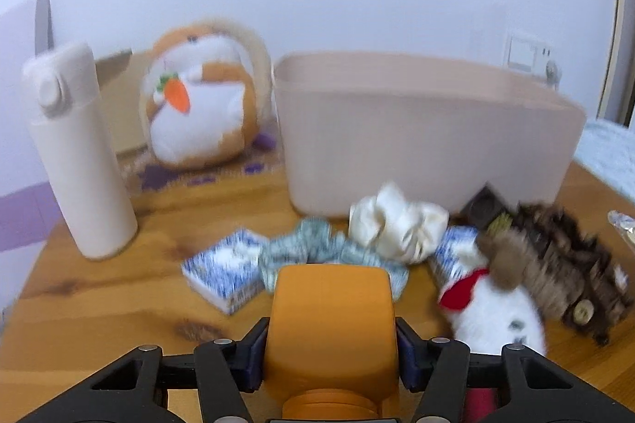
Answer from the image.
Which side of the blue patterned tissue pack is the inner side, facing the brown scrunchie near (564, 264), in the image, left or right? -> Right.
Is the claim 'the white plush toy is nearer the camera than the hamster plush' true? -> Yes.
To close the gap between the brown scrunchie near (564, 264) and the hamster plush by moving only the brown scrunchie near (564, 264), which way should the arm slide it in the image, right or left? -> Left.
Suppose the blue patterned tissue pack leans over sideways onto the white plush toy. Which side of the blue patterned tissue pack should be propped, left or right, camera's view? -> Right.
Tap the hamster plush on its side nearest the cream flask. Does it scoot left or right as the camera sees it? -> Right.
From the camera's view, is the claim 'the cream scrunchie near (398, 222) is not right of the white plush toy' mistaken? -> No.
